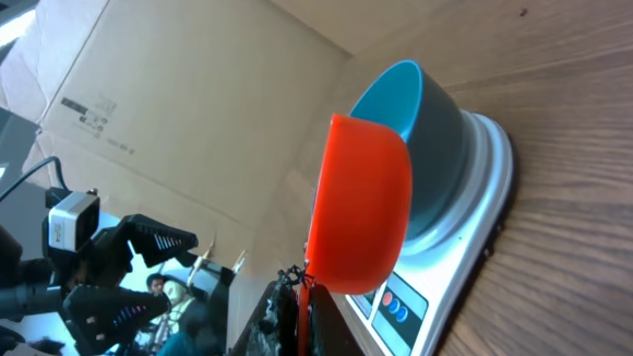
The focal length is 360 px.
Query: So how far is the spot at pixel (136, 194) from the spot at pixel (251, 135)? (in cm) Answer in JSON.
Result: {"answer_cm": 39.1}
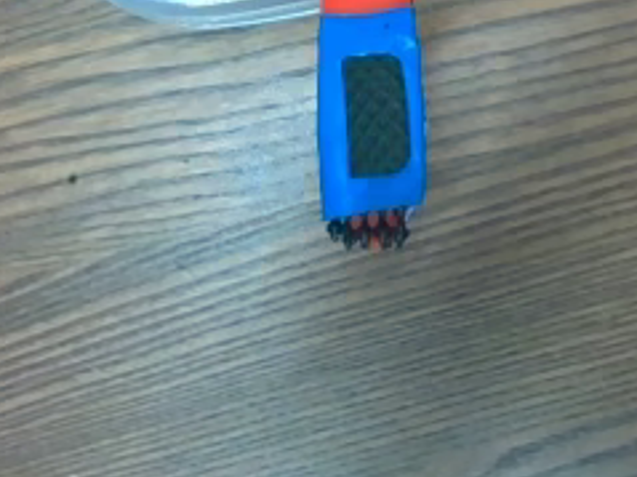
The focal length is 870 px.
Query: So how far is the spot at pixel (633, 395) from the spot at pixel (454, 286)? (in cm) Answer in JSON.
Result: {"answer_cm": 6.7}
